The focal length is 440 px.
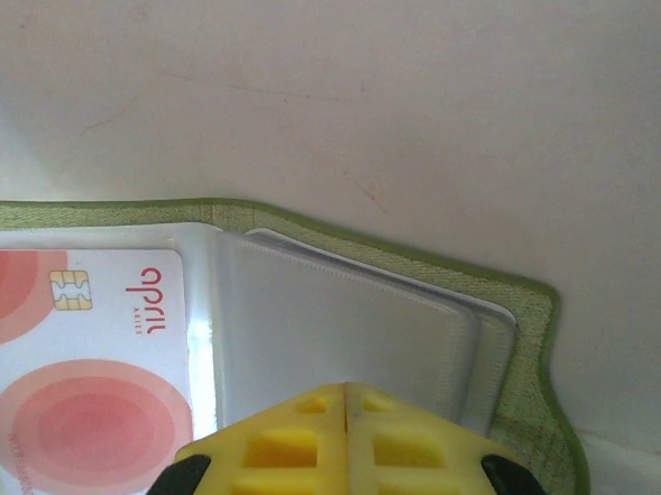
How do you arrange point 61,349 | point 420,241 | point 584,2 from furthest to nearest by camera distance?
1. point 61,349
2. point 420,241
3. point 584,2

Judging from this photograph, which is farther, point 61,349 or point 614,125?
point 61,349

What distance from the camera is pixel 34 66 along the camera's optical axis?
162 mm

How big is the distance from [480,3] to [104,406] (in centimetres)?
13.4

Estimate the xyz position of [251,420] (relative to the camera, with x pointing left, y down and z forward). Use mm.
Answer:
(13, 29, 75)

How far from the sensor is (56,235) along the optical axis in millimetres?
105

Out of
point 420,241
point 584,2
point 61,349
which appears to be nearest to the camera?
point 584,2

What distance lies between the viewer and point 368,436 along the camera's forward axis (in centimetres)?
7.0

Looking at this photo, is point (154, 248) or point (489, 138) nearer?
point (489, 138)

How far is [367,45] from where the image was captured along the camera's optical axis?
0.086 meters

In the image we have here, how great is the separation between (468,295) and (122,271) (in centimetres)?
8.3

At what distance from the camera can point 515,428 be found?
0.090 meters

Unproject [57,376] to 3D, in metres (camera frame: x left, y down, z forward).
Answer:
(0.073, 0.035, 0.118)

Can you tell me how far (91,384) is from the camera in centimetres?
12.1

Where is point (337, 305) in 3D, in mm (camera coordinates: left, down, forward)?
(-2, 14, 109)

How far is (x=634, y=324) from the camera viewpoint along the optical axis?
73 mm

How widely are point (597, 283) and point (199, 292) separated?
9.4 cm

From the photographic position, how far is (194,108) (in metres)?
0.120

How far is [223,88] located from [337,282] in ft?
0.185

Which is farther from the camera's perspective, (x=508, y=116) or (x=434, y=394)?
(x=434, y=394)

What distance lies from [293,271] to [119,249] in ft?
0.141

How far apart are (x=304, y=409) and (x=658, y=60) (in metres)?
0.078

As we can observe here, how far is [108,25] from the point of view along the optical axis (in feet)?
0.428
